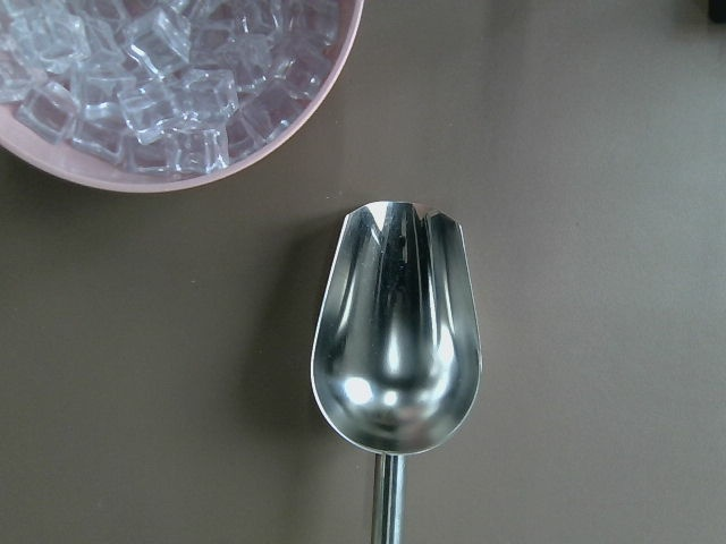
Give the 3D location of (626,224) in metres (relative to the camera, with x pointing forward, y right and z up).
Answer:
(0.342, 0.171, 0.030)

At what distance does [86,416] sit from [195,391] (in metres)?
0.07

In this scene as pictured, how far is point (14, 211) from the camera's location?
0.33 m

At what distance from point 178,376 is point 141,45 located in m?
0.20

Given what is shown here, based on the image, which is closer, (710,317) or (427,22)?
(427,22)

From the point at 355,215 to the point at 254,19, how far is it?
0.393ft

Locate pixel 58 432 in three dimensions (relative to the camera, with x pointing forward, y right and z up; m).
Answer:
(0.340, -0.199, -0.105)

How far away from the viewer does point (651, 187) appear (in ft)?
1.12

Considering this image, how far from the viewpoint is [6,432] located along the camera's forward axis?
33.8 cm

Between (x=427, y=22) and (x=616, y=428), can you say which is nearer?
(x=427, y=22)

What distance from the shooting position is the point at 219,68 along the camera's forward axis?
0.888 ft

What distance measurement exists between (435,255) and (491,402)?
0.11m

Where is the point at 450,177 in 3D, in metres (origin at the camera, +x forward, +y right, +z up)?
(0.336, 0.055, 0.060)

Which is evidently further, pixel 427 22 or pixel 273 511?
pixel 273 511

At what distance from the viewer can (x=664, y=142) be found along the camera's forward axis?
33.9 centimetres

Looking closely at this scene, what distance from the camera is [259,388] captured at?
34.3 cm

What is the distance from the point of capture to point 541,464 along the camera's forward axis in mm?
354

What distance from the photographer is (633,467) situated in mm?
356

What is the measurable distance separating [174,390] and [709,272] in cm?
36.1

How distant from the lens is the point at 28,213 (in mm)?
327

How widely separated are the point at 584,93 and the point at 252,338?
0.868 ft
